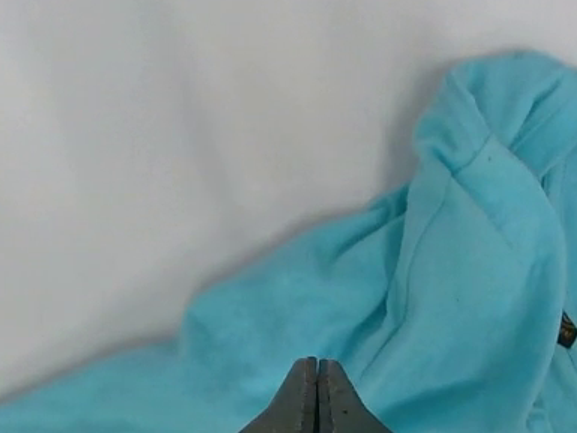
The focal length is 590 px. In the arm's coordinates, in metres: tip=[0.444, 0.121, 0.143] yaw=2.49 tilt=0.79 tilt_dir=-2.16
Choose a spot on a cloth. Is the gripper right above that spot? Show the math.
Cloth: pixel (438, 289)
Where the gripper would land: (337, 320)
Offset right in the picture ≈ 0.042 m
Offset up in the picture ≈ 0.012 m
Picture right, in the arm's axes = (cos(yaw), sin(yaw)) = (cos(2.49), sin(2.49)) = (-0.795, 0.606)
Picture up, in the arm's axes = (-sin(yaw), cos(yaw)) = (-0.606, -0.795)
Move = offset right × picture right + offset up × picture up = 0.042 × (-0.795, 0.606) + 0.012 × (-0.606, -0.795) = (-0.041, 0.016) m
Goal = tip + move = (0.444, 0.121) + (-0.041, 0.016) = (0.403, 0.137) m
Distance to move = √((-0.041)² + 0.016²) = 0.044 m
Lined up (within 0.02 m)? 0.044 ≥ 0.02, so no
